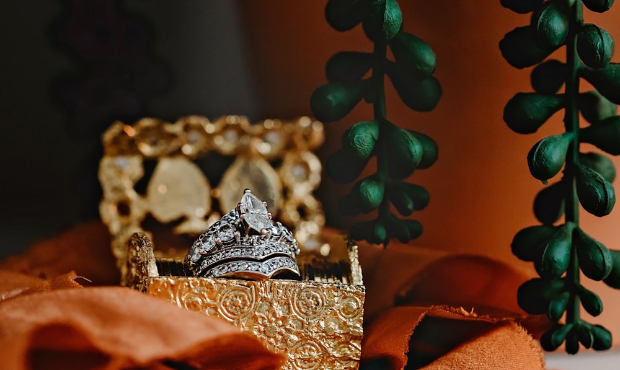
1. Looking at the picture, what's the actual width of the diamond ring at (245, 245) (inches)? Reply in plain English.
The span of the diamond ring at (245, 245) from edge to edge is 0.8 inches.
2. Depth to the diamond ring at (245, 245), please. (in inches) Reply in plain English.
From where the picture was taken, the diamond ring at (245, 245) is about 6.7 inches away.
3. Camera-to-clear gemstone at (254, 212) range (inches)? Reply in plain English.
The clear gemstone at (254, 212) is at a depth of 6.8 inches.
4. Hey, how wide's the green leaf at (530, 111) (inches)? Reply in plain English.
From the image, the width of the green leaf at (530, 111) is estimated at 0.3 inches.
